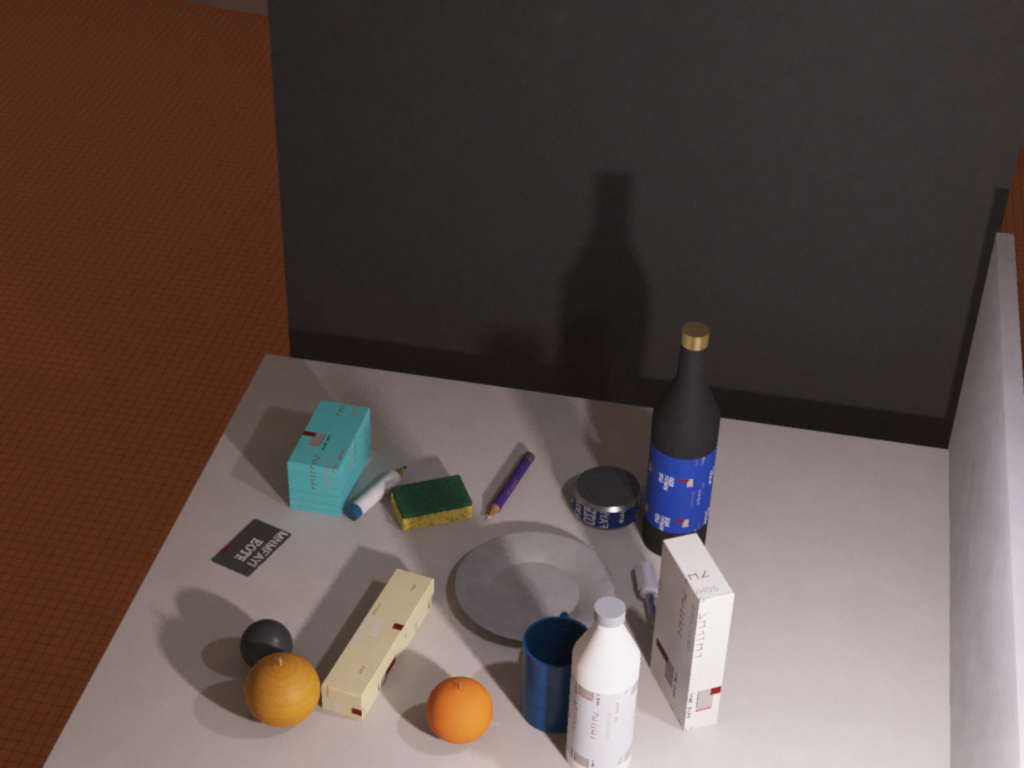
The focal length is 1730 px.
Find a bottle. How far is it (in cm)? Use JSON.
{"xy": [682, 448], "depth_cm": 192.9}
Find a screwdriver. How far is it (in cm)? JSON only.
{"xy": [647, 587], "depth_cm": 195.7}
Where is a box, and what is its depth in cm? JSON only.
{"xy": [691, 631], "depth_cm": 174.0}
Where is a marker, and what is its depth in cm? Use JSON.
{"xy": [374, 494], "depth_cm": 208.2}
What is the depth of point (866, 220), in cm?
218.2
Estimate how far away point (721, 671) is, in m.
1.777
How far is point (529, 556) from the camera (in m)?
2.015
